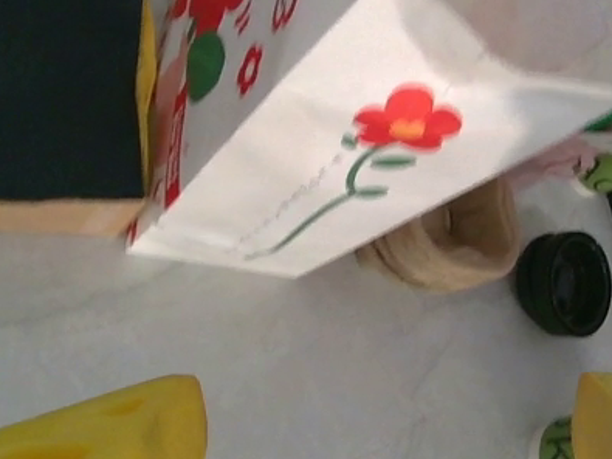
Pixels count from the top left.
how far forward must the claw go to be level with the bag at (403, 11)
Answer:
Something like 111 mm.
